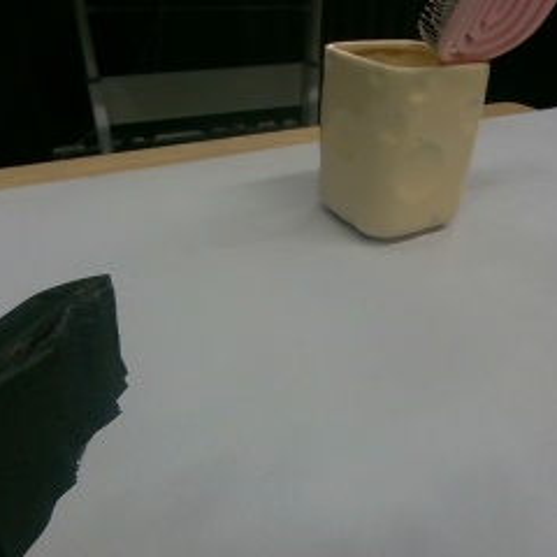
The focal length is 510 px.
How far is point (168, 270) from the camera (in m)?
0.30
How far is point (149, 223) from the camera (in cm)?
34.3
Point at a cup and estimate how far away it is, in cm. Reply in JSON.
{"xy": [400, 100], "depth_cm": 28.0}
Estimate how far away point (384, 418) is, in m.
0.21
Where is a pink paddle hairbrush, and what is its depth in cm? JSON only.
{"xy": [472, 29], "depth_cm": 28.2}
